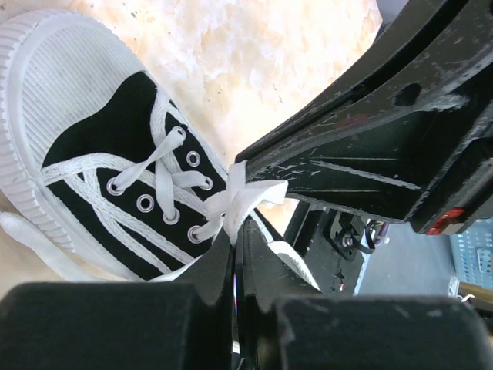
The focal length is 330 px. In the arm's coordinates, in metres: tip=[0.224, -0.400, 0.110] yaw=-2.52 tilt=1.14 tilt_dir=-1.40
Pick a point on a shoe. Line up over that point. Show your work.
Shoe: pixel (107, 171)
Spot straight below the gripper: (204, 226)
Error right in the picture ≈ -0.042 m
Error up in the picture ≈ 0.026 m
Picture right, in the arm's axes = (cos(yaw), sin(yaw)) = (cos(-2.52), sin(-2.52)) = (-0.813, -0.582)
Picture up, in the arm's axes = (-sin(yaw), cos(yaw)) = (0.582, -0.813)
Move = error right * picture right + error up * picture up = -0.042 * (-0.813, -0.582) + 0.026 * (0.582, -0.813) = (0.049, 0.003) m
Goal = tip + move = (0.224, -0.400) + (0.049, 0.003) = (0.273, -0.397) m
Distance to move = sqrt(0.049^2 + 0.003^2) = 0.049 m
Lined up already (within 0.02 m)? 0.049 >= 0.02, so no
